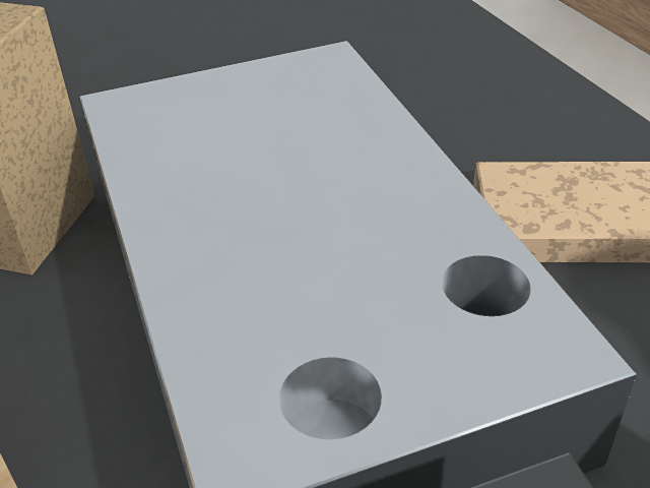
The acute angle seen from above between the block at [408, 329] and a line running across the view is 69°.
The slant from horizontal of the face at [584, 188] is 0°.
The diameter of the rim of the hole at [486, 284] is 2.5 cm.
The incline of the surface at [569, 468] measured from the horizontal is 1°.
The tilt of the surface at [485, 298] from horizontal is 90°.
